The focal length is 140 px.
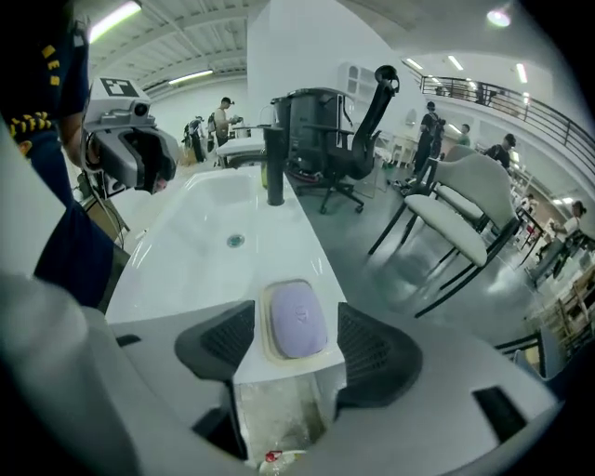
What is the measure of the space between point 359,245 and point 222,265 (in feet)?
2.739

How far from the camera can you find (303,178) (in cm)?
155.9

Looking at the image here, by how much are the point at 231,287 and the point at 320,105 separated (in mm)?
1634

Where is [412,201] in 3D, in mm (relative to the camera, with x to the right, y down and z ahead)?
(513, -149, 506)

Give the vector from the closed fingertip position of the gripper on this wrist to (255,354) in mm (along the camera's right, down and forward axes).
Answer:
(-39, 81, 19)

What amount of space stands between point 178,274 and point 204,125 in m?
3.952

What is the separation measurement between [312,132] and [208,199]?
1281 millimetres

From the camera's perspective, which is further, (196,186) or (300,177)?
(300,177)

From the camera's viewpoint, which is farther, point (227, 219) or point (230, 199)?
point (230, 199)

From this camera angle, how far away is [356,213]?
3.878 ft

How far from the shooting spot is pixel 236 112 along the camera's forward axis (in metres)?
2.629

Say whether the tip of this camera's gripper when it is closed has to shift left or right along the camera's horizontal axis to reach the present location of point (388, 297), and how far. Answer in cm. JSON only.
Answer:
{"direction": "right", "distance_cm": 50.0}

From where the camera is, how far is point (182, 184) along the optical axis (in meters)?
0.446

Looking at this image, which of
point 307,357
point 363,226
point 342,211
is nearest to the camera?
point 307,357

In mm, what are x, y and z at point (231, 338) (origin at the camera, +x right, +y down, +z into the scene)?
(-37, 61, 66)

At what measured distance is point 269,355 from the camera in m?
0.125

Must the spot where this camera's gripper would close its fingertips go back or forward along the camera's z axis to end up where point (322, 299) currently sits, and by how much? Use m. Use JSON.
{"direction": "forward", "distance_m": 0.065}

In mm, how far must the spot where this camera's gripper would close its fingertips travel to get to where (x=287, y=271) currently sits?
102

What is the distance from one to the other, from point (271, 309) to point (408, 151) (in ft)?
13.747

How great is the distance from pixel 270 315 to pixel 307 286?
60 millimetres

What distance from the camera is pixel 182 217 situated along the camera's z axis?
0.350 meters

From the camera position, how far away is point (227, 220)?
48.3 centimetres

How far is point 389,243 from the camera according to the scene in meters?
0.926

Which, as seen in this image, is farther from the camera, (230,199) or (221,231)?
(230,199)

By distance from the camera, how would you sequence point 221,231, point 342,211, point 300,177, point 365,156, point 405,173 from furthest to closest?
point 405,173 > point 300,177 > point 342,211 > point 365,156 > point 221,231

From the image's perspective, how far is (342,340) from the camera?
7.5cm

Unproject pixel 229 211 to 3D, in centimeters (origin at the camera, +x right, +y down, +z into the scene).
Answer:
(-26.4, -9.3, 51.9)
